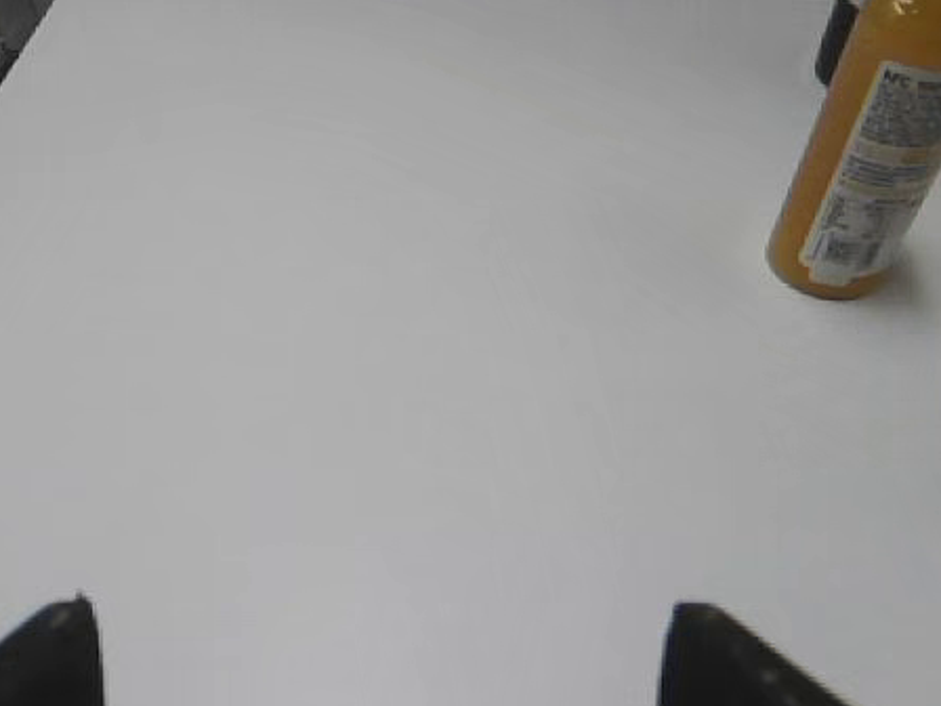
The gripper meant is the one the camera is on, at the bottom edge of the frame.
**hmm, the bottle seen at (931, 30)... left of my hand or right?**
Right

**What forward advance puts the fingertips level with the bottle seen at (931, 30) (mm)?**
309 mm

